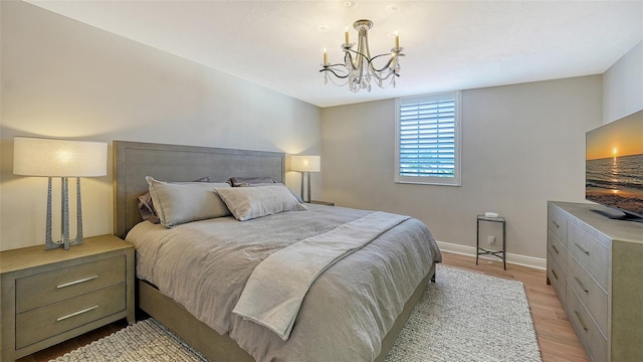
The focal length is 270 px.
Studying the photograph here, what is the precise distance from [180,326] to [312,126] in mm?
3620

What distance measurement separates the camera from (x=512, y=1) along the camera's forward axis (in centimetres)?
178

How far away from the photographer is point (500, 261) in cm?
351

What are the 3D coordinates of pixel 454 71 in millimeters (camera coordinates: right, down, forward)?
(1481, -1213, 3053)

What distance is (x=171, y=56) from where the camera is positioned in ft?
9.02

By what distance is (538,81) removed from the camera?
3.28 metres

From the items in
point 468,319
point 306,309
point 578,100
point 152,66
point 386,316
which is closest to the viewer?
point 306,309

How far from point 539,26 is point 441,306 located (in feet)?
7.67

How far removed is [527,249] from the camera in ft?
11.2

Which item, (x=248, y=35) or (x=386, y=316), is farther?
(x=248, y=35)

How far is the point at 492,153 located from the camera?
3.57 meters

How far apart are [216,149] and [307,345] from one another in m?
2.52

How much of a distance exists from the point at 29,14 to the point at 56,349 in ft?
7.56

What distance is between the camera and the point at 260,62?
288cm

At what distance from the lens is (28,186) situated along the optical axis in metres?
1.97

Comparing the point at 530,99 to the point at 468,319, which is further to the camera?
the point at 530,99

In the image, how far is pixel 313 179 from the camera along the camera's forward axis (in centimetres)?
486

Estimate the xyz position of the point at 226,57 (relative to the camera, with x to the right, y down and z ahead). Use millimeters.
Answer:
(-960, -1244, 2773)

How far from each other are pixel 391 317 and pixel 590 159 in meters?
2.27

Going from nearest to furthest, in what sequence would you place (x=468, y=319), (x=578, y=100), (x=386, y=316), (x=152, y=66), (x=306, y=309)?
(x=306, y=309), (x=386, y=316), (x=468, y=319), (x=152, y=66), (x=578, y=100)

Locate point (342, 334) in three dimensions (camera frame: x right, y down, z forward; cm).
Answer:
(9, 64, 115)

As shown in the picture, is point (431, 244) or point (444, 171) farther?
point (444, 171)

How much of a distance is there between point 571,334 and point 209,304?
2513 mm
